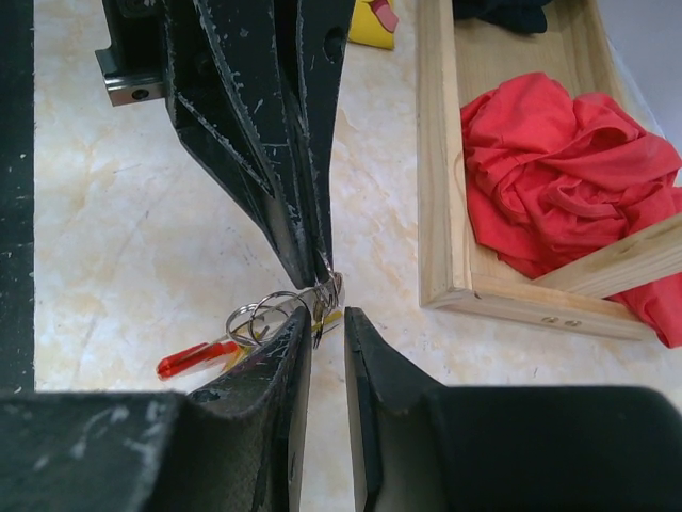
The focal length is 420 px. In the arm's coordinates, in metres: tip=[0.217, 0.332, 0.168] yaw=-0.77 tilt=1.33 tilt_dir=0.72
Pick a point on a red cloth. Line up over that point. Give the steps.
Red cloth: at (567, 176)
Spot straight below the gripper: (258, 382)
Error right in the picture ≈ 0.231 m
Error up in the picture ≈ 0.167 m
Picture right, in the arm's axes = (cos(yaw), sin(yaw)) = (cos(-0.77), sin(-0.77)) = (0.718, -0.696)
Picture up, in the arm's axes = (-sin(yaw), cos(yaw)) = (0.696, 0.718)
Move = error right × picture right + error up × picture up = 0.231 × (0.718, -0.696) + 0.167 × (0.696, 0.718) = (0.282, -0.041) m
Goal = tip + move = (0.217, 0.332) + (0.282, -0.041) = (0.499, 0.291) m
Length of the move = √(0.282² + (-0.041)²) = 0.285 m
Lined up to begin with (within 0.02 m)? 0.285 ≥ 0.02, so no
